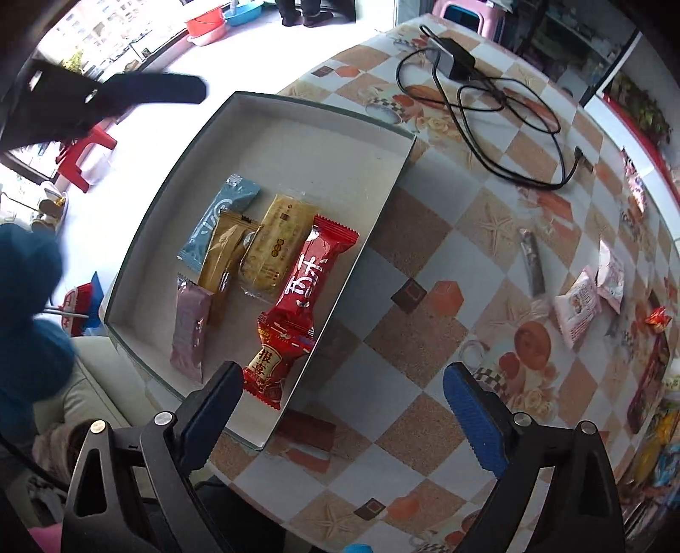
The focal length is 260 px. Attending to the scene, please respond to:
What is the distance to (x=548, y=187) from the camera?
0.207m

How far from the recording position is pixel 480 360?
193 millimetres

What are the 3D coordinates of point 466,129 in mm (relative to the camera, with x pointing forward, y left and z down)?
(219, -132, -172)

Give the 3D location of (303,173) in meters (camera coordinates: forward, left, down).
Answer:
(0.219, 0.035, -0.106)

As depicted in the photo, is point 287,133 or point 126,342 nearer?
point 126,342

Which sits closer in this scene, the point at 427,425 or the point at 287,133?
the point at 427,425

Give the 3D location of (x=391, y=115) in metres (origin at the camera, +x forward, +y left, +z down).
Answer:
(0.227, -0.051, -0.183)

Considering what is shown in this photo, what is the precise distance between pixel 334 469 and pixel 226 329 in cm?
15.1

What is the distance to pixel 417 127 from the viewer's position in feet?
0.732

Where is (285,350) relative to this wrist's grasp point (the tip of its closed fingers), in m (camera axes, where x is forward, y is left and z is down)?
(0.052, 0.042, 0.006)

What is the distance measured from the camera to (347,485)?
0.184m

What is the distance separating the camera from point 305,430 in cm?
19.4

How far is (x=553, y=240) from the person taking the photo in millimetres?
201

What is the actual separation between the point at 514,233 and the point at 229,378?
0.250m

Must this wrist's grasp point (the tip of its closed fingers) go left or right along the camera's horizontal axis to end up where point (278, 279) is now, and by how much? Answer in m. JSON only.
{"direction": "left", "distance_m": 0.050}

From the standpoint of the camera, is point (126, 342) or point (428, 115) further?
point (428, 115)

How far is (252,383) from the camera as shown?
0.181 metres

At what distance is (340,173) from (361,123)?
0.052 meters

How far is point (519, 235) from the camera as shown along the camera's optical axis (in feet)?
0.668

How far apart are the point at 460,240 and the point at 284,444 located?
229 mm

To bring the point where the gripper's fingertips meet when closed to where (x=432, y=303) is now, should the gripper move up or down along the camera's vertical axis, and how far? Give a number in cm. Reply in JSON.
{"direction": "up", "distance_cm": 2.7}

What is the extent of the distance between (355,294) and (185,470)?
17.1cm

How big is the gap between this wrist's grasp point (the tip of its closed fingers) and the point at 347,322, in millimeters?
76

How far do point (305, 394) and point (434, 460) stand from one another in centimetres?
12.8

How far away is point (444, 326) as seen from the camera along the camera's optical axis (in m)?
0.199
